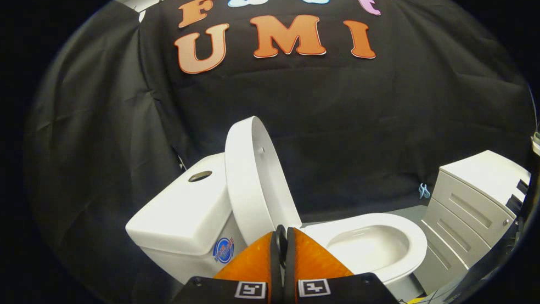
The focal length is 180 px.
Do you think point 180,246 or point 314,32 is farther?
point 314,32

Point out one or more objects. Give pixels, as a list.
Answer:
- tank (184, 214)

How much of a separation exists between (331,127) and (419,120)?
2.095ft

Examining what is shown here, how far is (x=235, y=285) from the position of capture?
0.060m

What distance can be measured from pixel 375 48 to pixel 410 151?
30.61 inches

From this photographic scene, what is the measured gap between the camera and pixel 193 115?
0.948 meters

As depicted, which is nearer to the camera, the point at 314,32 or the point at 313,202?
the point at 314,32

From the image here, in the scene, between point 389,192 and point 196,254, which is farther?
point 389,192

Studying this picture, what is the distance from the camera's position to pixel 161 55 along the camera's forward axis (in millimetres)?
818

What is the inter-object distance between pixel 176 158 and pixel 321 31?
3.868 feet

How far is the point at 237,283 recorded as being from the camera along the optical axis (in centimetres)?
6.2

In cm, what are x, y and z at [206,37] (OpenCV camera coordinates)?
(-37.7, -75.1, 77.5)

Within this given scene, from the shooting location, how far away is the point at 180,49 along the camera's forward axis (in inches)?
31.58

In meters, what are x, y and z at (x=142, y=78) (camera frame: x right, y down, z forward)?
(-0.783, -0.524, 0.794)

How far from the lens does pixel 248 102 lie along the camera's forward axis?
89.9 cm

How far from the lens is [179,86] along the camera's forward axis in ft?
2.938

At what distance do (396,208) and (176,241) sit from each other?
1360 mm

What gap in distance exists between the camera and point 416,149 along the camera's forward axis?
2.940ft
